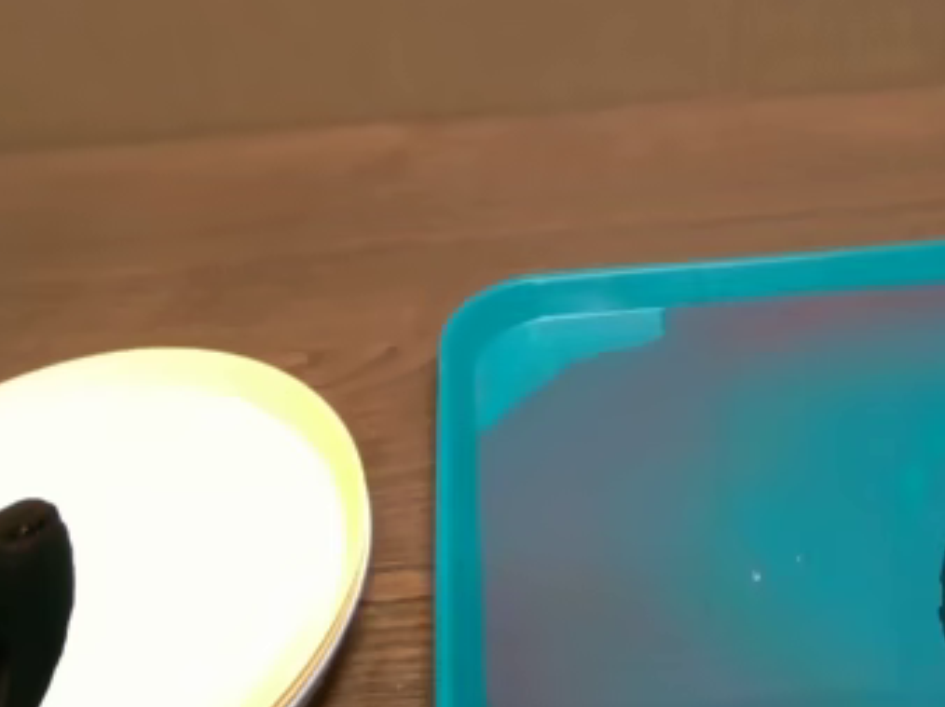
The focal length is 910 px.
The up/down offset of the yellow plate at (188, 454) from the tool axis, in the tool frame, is 15 cm down.
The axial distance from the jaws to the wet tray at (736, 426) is 20 cm.
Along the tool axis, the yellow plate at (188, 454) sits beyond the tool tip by 20 cm.
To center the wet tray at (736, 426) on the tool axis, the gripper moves 8 cm right and 14 cm down.
